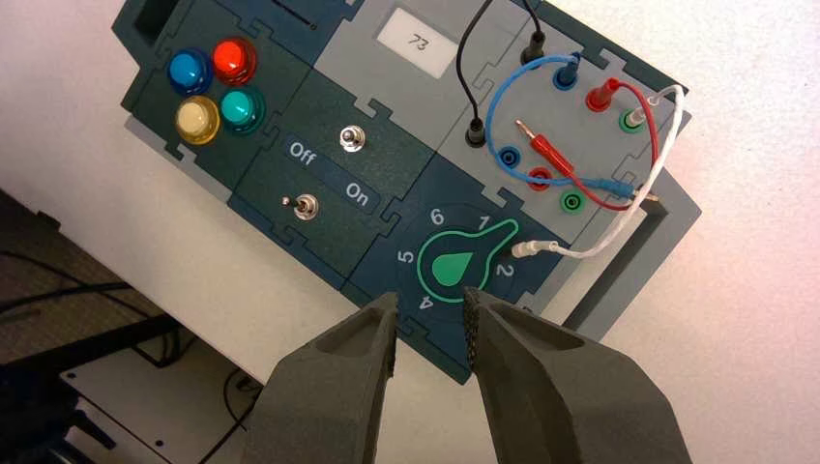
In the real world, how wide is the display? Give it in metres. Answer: roughly 0.025 meters
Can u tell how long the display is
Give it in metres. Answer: roughly 0.048 meters
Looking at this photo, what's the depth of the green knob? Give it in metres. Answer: roughly 0.237 meters
